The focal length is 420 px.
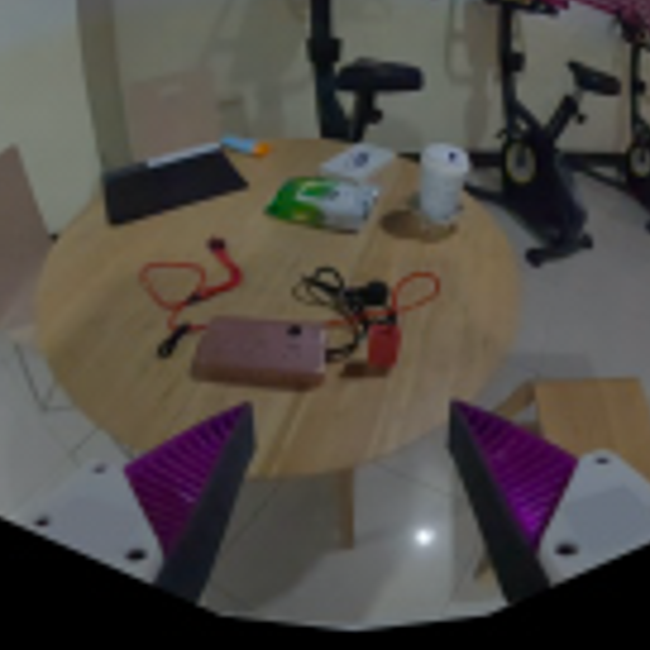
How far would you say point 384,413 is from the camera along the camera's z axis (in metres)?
0.51

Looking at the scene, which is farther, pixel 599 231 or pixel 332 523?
pixel 599 231

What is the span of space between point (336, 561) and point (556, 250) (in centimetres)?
179.0

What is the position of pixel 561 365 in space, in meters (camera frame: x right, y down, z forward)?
(0.960, 0.203, 1.523)

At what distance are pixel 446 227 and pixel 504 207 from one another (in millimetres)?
1802

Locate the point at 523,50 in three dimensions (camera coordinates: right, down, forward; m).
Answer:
(1.295, -1.749, 2.063)

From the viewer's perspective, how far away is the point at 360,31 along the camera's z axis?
6.145 ft

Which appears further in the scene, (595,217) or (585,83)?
(595,217)

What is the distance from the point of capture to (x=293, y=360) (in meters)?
0.52

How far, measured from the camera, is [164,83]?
138.1 cm

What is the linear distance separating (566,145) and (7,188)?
3.55 meters

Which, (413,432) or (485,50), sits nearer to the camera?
(413,432)

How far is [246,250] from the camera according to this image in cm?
71.7

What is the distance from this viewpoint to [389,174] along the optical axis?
0.92 meters

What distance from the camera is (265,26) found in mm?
1768

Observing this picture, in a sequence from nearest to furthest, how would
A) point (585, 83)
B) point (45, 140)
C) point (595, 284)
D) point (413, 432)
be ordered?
point (413, 432) → point (585, 83) → point (45, 140) → point (595, 284)

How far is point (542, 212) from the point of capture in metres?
2.02

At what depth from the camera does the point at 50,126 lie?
143.3cm

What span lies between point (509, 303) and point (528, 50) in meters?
2.47

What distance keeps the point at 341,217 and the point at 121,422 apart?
0.51 metres

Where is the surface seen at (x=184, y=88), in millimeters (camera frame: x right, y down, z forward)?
(-596, -929, 1431)

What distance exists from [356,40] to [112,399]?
87.48 inches

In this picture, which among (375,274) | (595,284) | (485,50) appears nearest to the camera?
(375,274)
